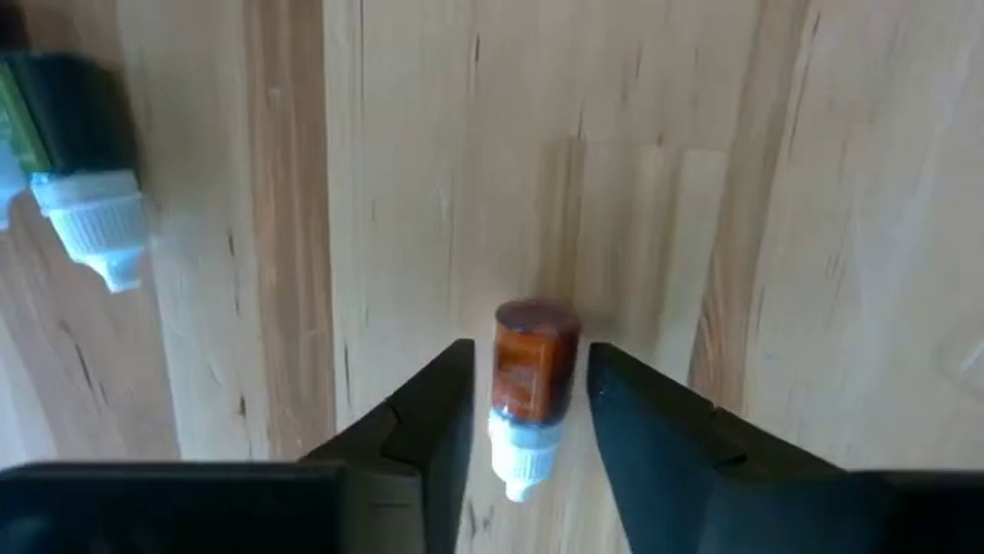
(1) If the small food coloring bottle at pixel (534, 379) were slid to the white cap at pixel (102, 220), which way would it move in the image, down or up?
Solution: up
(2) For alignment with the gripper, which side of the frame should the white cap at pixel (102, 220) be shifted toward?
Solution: right
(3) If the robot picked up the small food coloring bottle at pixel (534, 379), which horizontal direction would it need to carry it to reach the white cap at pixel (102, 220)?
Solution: left
